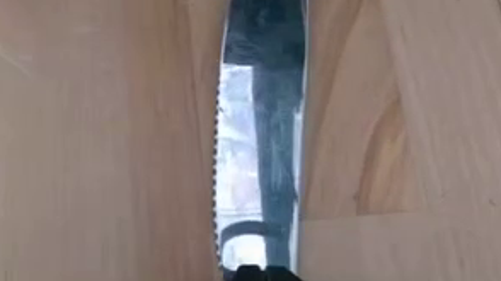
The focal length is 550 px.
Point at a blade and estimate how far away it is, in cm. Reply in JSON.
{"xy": [264, 50], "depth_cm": 13.5}
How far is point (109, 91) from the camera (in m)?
0.135
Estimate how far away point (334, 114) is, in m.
0.137
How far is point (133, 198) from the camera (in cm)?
12.9
